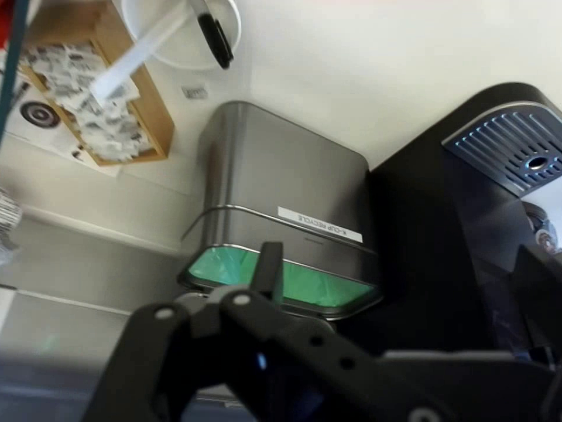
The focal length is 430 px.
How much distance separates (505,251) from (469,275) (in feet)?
0.29

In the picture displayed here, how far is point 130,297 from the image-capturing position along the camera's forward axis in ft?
1.93

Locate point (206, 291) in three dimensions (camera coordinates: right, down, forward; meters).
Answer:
(-0.087, 0.094, 0.512)

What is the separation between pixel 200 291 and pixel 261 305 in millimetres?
411

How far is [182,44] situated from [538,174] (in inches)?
17.61

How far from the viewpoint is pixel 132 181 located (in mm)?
553

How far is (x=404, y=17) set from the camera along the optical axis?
39.3 centimetres

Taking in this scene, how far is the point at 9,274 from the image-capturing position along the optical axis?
1.729ft

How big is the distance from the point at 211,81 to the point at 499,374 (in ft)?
1.41

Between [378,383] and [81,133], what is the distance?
0.44 meters

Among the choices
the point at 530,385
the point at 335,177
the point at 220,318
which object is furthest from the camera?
the point at 335,177

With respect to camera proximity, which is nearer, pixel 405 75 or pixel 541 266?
pixel 541 266

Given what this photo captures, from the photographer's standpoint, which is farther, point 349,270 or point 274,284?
point 349,270

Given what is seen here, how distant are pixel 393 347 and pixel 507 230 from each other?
0.651 ft

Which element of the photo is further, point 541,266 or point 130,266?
point 130,266

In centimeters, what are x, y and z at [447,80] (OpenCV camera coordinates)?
(18.0, -14.1, 45.2)

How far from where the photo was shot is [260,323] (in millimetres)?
105

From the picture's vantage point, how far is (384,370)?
7.9 centimetres

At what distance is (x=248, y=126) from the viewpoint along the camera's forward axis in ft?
1.54

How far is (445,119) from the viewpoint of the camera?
49.5cm

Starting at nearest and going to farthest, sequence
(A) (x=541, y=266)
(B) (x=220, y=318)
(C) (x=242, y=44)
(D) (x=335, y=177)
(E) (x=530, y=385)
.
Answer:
(E) (x=530, y=385), (B) (x=220, y=318), (A) (x=541, y=266), (C) (x=242, y=44), (D) (x=335, y=177)

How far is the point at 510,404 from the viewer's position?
79mm

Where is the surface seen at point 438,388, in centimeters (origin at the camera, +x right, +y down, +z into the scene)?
(3.2, 3.6, 8.4)
